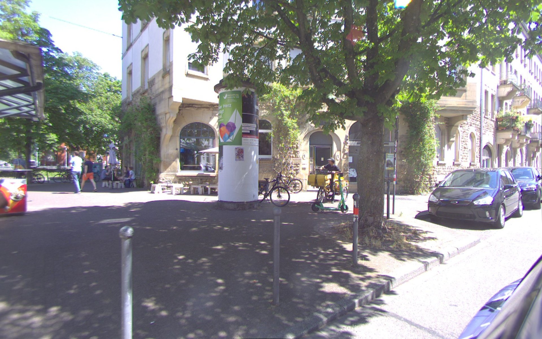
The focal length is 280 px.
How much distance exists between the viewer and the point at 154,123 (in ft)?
44.9

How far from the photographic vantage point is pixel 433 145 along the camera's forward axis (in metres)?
14.6

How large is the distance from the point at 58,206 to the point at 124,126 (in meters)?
10.5

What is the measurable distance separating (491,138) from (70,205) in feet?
89.3

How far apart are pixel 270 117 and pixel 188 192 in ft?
17.8

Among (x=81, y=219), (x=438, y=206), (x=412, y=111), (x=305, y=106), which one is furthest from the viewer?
(x=412, y=111)

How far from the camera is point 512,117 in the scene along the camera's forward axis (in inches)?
895

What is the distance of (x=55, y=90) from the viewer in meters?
17.0

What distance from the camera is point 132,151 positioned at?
51.0 ft

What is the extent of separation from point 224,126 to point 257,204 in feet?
8.63

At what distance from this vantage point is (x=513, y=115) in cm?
2254

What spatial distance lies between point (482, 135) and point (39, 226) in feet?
83.1

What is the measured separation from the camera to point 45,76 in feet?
14.3

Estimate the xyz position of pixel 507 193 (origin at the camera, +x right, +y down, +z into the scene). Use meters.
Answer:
(6.54, 0.73, 7.63)

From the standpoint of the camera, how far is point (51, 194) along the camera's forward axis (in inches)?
476

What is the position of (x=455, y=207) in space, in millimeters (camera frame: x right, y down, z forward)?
(5164, 1093, 7691)

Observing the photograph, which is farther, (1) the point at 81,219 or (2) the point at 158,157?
(2) the point at 158,157

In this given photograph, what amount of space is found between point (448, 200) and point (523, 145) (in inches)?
1139

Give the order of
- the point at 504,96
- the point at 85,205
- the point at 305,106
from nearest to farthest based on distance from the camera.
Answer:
the point at 305,106 → the point at 85,205 → the point at 504,96

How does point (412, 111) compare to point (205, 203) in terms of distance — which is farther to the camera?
point (412, 111)

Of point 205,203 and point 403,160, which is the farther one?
point 403,160

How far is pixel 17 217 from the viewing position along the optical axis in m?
6.71

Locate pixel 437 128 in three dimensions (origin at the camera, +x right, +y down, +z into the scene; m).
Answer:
(9.31, -1.99, 15.37)
